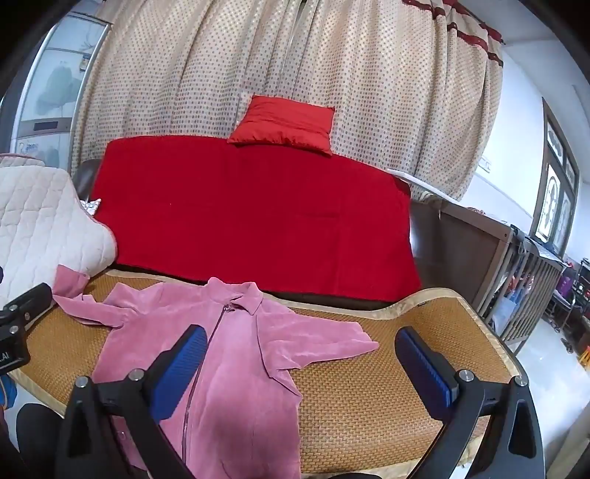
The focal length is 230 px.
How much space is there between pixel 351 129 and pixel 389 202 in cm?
45.1

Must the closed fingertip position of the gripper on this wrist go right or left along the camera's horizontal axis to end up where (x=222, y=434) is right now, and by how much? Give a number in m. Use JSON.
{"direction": "left", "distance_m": 0.116}

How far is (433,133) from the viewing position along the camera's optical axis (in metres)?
0.940

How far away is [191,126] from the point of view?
2.950ft

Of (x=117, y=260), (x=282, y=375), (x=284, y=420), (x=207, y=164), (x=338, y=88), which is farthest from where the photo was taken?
(x=338, y=88)

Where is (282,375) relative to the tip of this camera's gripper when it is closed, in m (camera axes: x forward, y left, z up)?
(0.258, 0.031, -0.181)

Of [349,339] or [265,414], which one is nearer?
[265,414]

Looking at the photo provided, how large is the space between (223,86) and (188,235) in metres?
0.776

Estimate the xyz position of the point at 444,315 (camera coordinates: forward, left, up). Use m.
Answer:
(0.592, -0.455, -0.178)

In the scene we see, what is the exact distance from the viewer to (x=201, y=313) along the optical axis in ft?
1.510

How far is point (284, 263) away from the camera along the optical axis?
0.737 m

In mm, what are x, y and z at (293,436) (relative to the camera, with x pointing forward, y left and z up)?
(283, 9, -282)

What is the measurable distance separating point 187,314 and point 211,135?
89.9 cm

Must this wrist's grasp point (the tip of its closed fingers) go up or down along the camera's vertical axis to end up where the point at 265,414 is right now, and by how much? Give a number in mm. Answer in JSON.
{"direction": "down", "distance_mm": 219}

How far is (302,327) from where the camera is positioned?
46.8 centimetres

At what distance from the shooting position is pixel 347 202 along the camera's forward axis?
812 millimetres

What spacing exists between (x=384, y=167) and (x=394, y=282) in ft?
1.997

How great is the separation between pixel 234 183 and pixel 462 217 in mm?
978

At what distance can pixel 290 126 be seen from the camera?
0.834 m

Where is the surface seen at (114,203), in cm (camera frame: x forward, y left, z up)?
(67.9, 74.2, 22.4)

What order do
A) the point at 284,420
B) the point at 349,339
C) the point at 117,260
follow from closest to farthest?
the point at 284,420 → the point at 349,339 → the point at 117,260

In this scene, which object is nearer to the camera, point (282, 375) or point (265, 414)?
point (265, 414)

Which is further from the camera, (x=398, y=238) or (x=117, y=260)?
(x=398, y=238)

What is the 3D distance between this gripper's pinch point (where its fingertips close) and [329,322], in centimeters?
39.8

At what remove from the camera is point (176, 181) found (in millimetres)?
734

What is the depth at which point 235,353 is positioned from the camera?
0.378 metres

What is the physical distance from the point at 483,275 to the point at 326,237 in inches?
25.85
